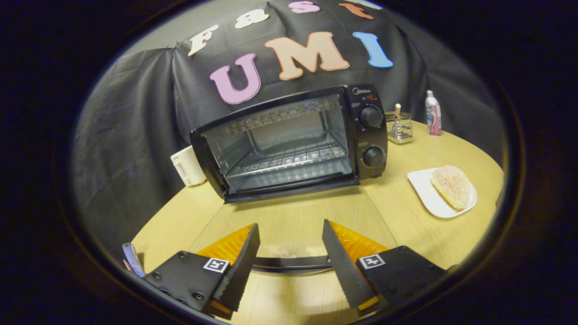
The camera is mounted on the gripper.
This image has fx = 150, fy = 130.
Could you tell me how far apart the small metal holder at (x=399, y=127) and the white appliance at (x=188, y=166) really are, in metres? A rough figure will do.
About 0.75 meters.

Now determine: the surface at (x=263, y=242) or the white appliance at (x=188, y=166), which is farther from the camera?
The white appliance at (x=188, y=166).

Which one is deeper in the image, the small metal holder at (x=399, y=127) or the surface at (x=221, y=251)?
The small metal holder at (x=399, y=127).

